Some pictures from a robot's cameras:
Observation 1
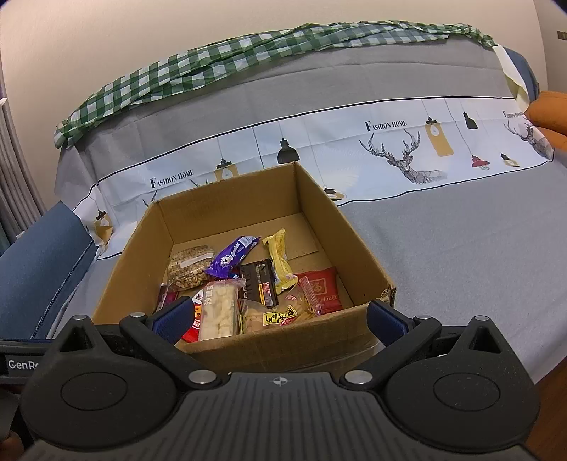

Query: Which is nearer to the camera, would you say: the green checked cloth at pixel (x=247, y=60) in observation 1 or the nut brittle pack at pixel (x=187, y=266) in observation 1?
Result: the nut brittle pack
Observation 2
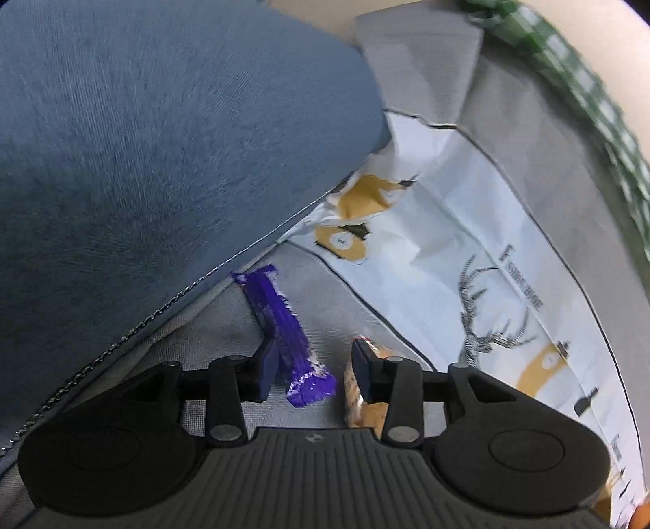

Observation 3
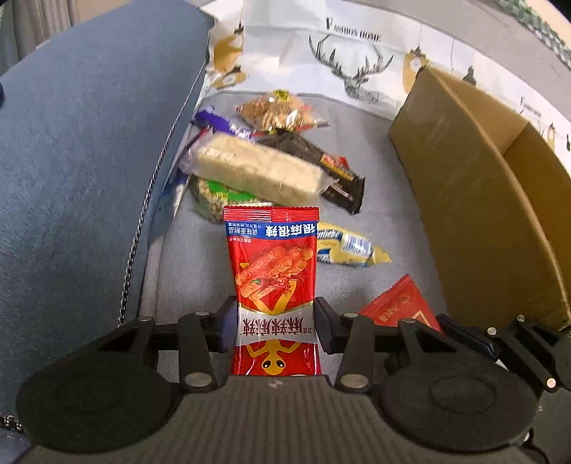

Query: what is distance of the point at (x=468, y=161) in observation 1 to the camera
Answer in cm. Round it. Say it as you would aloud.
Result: sixty centimetres
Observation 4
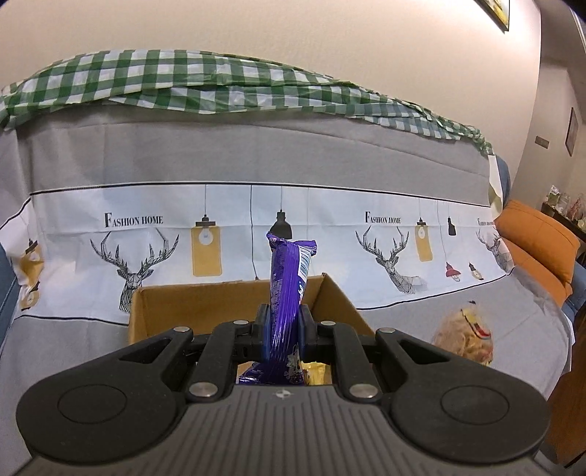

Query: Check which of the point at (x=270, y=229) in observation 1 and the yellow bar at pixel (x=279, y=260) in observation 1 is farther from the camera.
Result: the point at (x=270, y=229) in observation 1
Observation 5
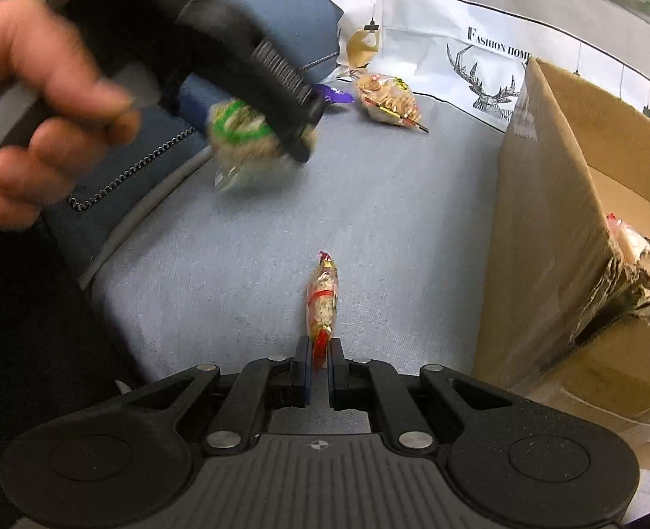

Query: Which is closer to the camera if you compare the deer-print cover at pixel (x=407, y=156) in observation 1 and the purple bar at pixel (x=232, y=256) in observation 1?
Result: the purple bar
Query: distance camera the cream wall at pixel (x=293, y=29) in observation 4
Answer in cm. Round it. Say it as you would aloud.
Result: fifty-seven centimetres
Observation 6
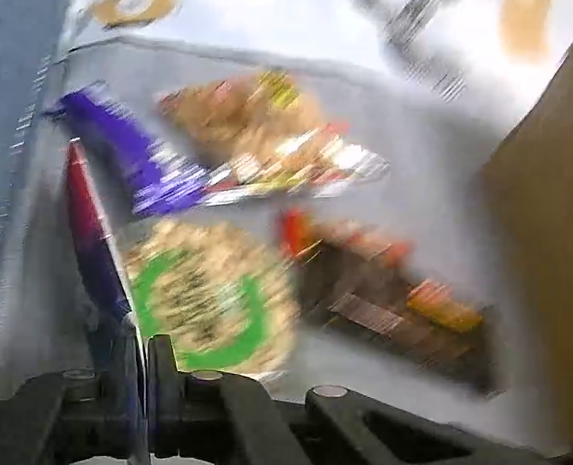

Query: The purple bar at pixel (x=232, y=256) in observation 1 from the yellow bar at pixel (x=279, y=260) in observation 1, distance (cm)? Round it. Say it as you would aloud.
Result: seven centimetres
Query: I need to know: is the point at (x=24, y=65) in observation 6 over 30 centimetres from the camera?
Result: no
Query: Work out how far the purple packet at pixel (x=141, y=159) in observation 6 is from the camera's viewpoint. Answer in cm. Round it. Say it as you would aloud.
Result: twenty-six centimetres
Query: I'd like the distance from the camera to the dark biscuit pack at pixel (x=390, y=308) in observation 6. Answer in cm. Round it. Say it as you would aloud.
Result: twenty-six centimetres
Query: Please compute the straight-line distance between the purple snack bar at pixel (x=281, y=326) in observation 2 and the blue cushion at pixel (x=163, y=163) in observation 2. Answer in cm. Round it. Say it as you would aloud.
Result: fourteen centimetres
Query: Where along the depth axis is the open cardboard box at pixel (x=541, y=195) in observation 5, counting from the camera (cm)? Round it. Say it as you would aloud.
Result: fifteen centimetres
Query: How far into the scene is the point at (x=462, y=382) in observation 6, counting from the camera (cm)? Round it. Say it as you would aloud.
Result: twenty-seven centimetres
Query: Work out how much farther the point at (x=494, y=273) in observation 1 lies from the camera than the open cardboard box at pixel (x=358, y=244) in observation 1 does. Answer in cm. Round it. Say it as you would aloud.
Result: seven centimetres
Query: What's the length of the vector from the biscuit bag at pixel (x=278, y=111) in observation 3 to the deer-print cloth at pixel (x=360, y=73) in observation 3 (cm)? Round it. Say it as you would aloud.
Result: thirty-one centimetres
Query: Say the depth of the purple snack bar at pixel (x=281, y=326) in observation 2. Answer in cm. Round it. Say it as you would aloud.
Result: twenty centimetres
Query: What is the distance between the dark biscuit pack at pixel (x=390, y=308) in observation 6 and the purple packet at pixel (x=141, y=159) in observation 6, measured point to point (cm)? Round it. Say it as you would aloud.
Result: thirteen centimetres
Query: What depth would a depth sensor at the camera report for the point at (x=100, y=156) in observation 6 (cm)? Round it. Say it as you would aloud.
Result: twenty-seven centimetres
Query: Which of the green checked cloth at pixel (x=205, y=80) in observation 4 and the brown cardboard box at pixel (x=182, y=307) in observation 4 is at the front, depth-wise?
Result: the brown cardboard box
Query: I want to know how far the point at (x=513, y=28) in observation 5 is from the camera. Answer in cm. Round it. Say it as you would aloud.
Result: thirty-nine centimetres
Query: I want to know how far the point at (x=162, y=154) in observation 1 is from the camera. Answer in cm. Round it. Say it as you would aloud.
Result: sixty-six centimetres
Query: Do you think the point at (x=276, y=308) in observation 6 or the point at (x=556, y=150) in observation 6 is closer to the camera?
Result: the point at (x=276, y=308) in observation 6
